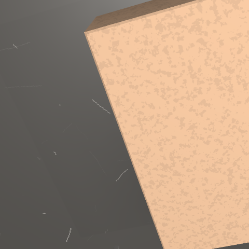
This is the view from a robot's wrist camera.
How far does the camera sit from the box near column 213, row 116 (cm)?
Depth: 14.8 centimetres.
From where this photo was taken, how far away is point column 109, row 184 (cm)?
Depth: 20.5 centimetres.
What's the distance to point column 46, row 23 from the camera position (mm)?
That's 168 millimetres.
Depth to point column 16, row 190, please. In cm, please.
It's about 21.3 centimetres away.
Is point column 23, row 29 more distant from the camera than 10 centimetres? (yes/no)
yes
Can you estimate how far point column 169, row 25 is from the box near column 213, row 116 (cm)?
About 4.1 centimetres.
